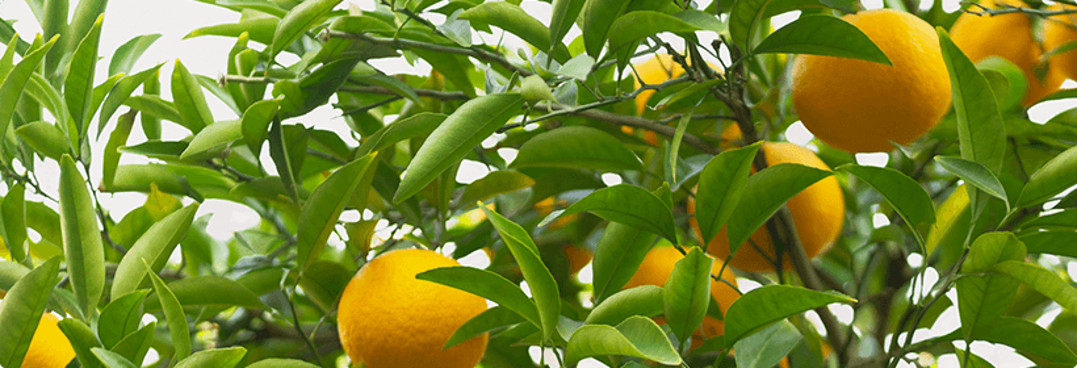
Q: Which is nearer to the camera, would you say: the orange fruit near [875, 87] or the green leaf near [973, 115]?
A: The green leaf.
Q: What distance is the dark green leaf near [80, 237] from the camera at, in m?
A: About 0.497 m.
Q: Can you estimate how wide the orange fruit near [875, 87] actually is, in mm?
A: About 72 mm.
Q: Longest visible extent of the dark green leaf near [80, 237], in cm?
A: About 7.1 cm.
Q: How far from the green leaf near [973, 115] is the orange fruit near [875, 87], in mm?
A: About 84 mm.
